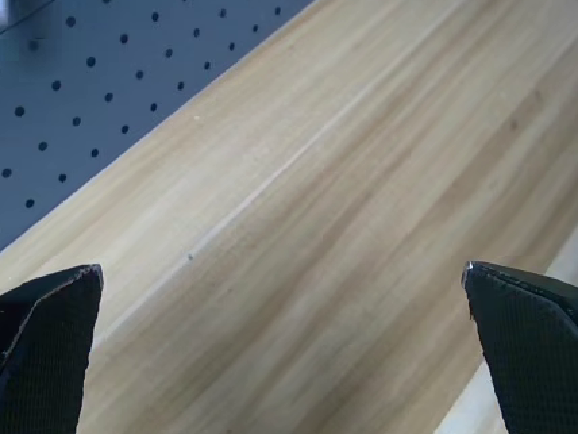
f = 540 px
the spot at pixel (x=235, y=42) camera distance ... 36.5 centimetres
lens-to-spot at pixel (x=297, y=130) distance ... 31.6 centimetres
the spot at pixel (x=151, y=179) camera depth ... 31.0 centimetres
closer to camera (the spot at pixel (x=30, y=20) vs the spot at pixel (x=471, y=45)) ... the spot at pixel (x=30, y=20)
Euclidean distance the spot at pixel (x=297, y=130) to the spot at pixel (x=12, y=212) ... 17.0 centimetres
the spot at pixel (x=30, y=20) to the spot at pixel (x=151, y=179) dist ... 10.5 centimetres
